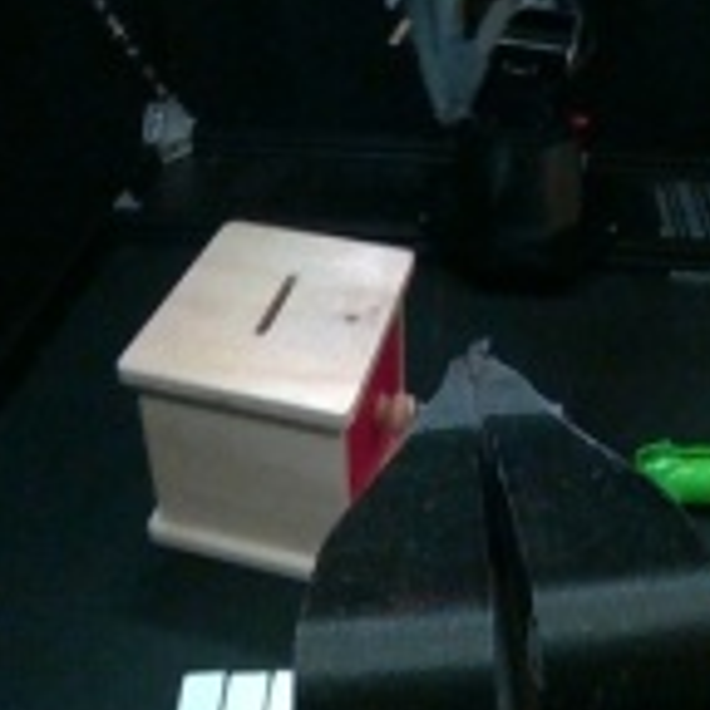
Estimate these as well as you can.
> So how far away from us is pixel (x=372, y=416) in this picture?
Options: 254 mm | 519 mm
519 mm
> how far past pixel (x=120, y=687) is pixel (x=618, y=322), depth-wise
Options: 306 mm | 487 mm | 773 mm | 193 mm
193 mm
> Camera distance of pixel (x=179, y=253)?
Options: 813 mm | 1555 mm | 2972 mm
813 mm
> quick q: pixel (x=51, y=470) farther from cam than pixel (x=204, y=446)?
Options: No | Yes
Yes
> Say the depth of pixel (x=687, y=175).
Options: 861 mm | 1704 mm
861 mm
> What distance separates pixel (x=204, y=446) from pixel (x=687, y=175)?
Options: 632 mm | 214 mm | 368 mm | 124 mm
632 mm
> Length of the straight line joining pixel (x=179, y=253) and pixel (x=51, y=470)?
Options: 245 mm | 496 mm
245 mm
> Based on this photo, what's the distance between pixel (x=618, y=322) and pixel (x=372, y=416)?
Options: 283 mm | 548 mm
283 mm
